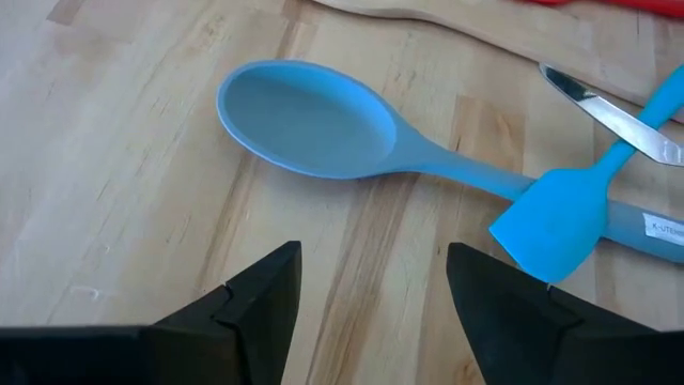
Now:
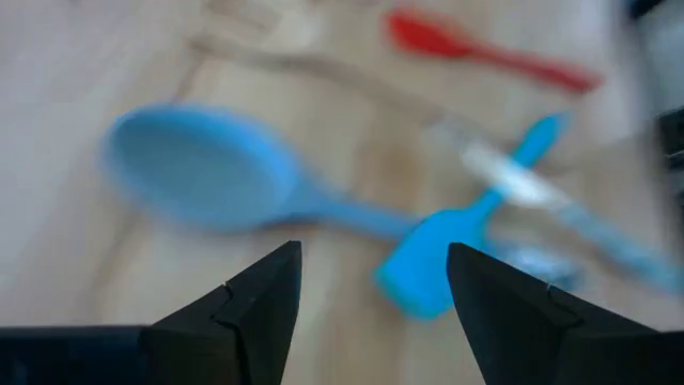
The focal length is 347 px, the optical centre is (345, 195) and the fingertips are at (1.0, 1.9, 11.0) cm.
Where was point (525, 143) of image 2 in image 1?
[655, 96]
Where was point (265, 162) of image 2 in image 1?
[366, 117]
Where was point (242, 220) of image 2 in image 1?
[345, 175]
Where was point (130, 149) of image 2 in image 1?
[241, 104]
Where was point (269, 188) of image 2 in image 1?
[371, 144]
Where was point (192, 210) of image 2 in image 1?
[299, 162]
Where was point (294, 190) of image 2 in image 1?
[395, 147]
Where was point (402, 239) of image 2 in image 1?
[510, 199]
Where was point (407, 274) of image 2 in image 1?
[516, 236]
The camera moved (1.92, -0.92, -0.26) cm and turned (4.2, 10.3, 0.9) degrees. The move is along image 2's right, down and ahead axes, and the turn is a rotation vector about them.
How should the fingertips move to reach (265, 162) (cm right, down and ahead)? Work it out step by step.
In image 1: (366, 117)
Lens distortion: small
Without the rotation = (366, 117) rotated by (-4.2, -10.3, -0.9) degrees = (302, 143)
Disparity in x = 302 - 265 = 37 px
Pixels from centre = 302 - 345 = -43 px
Depth = (focal length * move right - pixels from centre * move ahead) / disparity = (347 * 1.92 - (-43) * (-0.26)) / 37 = (666.24 - 11.18) / 37 = 655.06 / 37 = 17.7 cm
Right of the camera = (x - centre x) * depth / focal length = (265 - 345) * 17.7 / 347 = -4.1 cm
Down from the camera = (y - centre y) * depth / focal length = (162 - 195) * 17.7 / 347 = -1.7 cm
From the fingertips = (right, down, depth) - fingertips = (-4.1, -1.7, 17.7) - (1.0, 1.9, 11.0) = (-5.1, -3.6, 6.7) cm
Would closing now pinch that exact spot? no
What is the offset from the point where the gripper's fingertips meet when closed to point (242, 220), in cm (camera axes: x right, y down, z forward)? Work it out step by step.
In image 1: (345, 175)
Lens distortion: small
Without the rotation = (345, 175) rotated by (-4.2, -10.3, -0.9) degrees = (282, 201)
Disparity in x = 282 - 242 = 40 px
Pixels from centre = 282 - 345 = -63 px
Depth = (focal length * move right - pixels from centre * move ahead) / disparity = (347 * 1.92 - (-63) * (-0.26)) / 40 = (666.24 - 16.38) / 40 = 649.86 / 40 = 16.2 cm
Right of the camera = (x - centre x) * depth / focal length = (242 - 345) * 16.2 / 347 = -4.8 cm
Down from the camera = (y - centre y) * depth / focal length = (220 - 195) * 16.2 / 347 = 1.2 cm
From the fingertips = (right, down, depth) - fingertips = (-4.8, 1.2, 16.2) - (1.0, 1.9, 11.0) = (-5.8, -0.7, 5.2) cm
Would closing now pinch that exact spot? no
